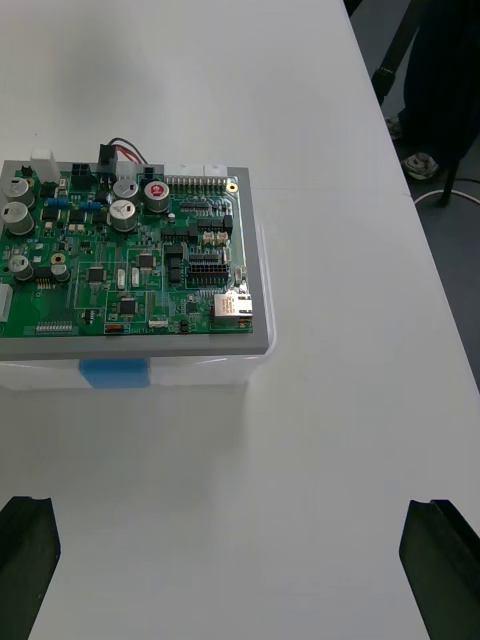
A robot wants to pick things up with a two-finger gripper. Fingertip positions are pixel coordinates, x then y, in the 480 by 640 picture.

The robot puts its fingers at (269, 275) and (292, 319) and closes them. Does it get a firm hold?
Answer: No

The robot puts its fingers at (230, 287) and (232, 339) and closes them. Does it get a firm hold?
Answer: Yes

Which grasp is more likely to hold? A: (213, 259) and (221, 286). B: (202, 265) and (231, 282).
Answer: A

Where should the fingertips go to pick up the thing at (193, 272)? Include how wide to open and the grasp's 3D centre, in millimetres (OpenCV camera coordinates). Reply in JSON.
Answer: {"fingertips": [[199, 292], [210, 255]], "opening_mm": 31, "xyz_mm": [-20, -33, 275]}

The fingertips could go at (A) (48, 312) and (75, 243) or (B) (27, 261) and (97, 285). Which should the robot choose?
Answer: A

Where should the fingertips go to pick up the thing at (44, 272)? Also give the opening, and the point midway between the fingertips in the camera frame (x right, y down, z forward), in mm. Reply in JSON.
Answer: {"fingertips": [[50, 294], [61, 256]], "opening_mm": 30, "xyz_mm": [-120, -31, 262]}

